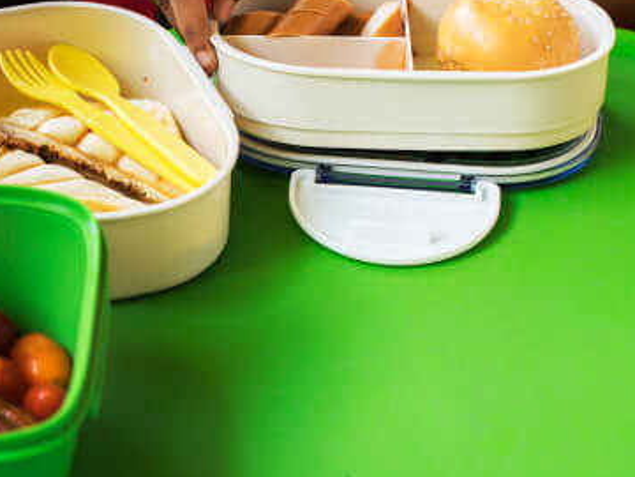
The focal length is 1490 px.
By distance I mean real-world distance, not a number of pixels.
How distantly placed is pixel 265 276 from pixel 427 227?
10 centimetres

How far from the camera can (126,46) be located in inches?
35.5

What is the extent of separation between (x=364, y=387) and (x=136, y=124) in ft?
0.71

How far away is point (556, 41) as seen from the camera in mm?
875

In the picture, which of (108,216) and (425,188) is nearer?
(108,216)

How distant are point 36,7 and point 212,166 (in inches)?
6.5

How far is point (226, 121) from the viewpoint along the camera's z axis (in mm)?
816

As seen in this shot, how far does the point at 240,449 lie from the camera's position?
0.69 meters

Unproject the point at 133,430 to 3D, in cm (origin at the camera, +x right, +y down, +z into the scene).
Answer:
(-9, 9, 69)

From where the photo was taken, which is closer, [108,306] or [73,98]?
[108,306]

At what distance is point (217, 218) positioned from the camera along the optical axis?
2.58ft

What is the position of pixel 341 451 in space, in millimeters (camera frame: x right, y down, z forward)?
(11, 97, 690)

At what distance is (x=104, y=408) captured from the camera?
705 mm

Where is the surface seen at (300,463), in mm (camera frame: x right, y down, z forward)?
(-8, 102, 681)

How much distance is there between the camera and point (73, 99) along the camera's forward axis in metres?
0.87

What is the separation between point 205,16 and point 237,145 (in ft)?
0.37

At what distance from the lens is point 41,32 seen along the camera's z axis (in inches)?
35.5

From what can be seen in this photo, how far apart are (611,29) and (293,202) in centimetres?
22

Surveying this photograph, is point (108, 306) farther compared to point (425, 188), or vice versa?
point (425, 188)

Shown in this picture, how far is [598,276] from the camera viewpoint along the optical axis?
32.5 inches

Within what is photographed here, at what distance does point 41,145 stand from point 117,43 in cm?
11
